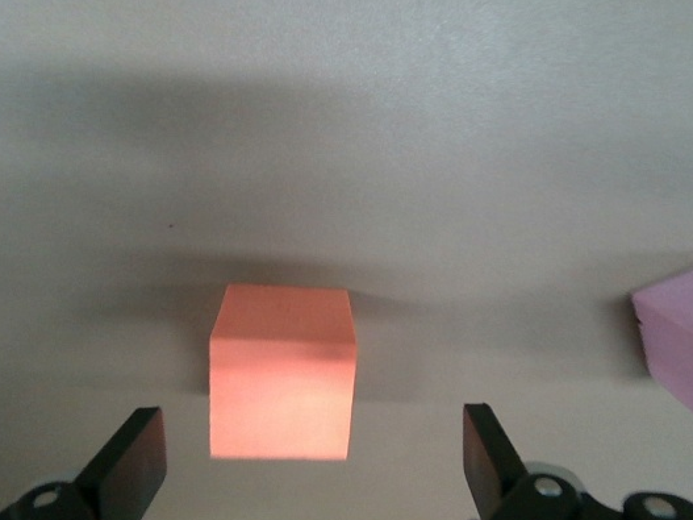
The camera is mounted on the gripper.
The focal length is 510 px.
### Jaw opening for the orange block at pixel [283, 358]? Reply in plain English.
The span of the orange block at pixel [283, 358] from edge to edge is 6.0cm.

### Along the viewing direction, how far away is the orange block at pixel [283, 358]? Reply in plain English.
The distance from the camera to the orange block at pixel [283, 358] is 21.4cm.

